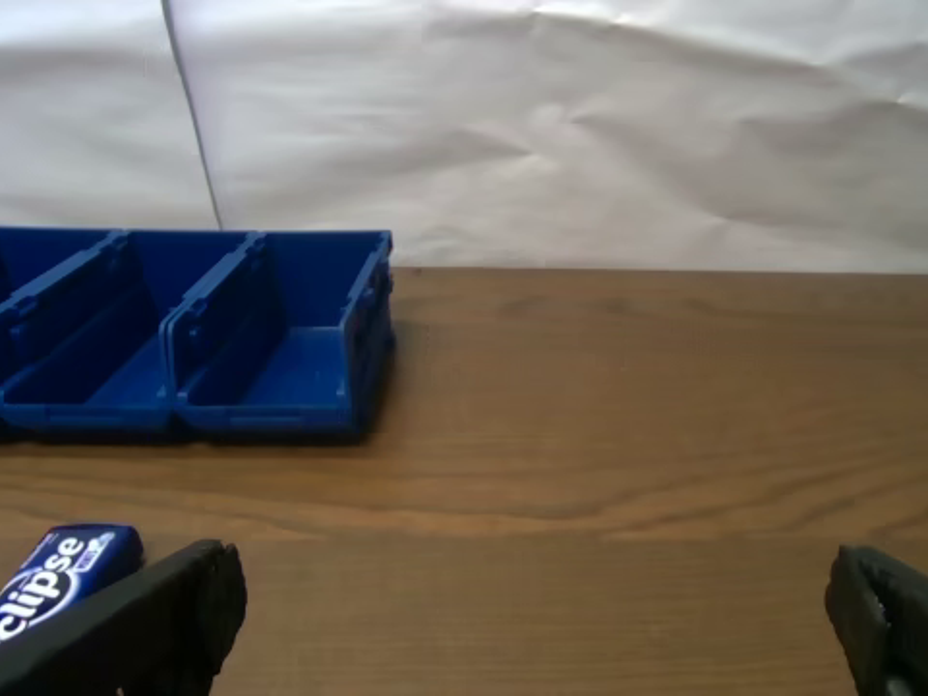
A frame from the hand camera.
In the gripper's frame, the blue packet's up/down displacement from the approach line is 13 cm down.
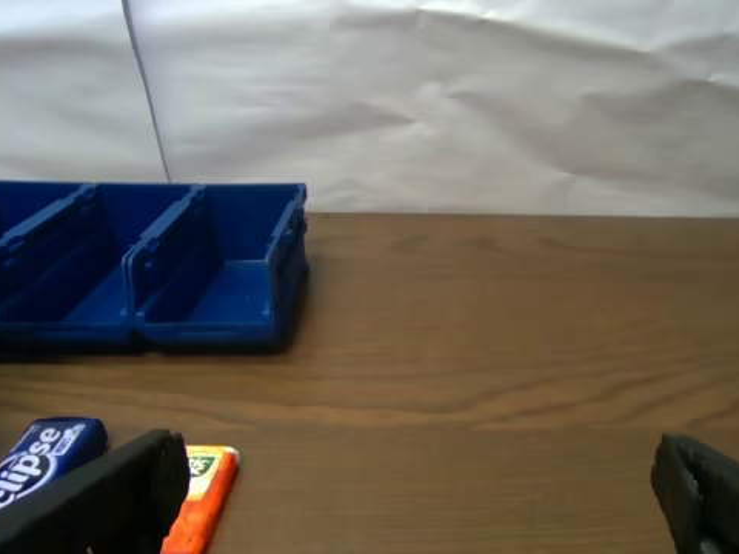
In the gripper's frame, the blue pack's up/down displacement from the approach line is 13 cm down.
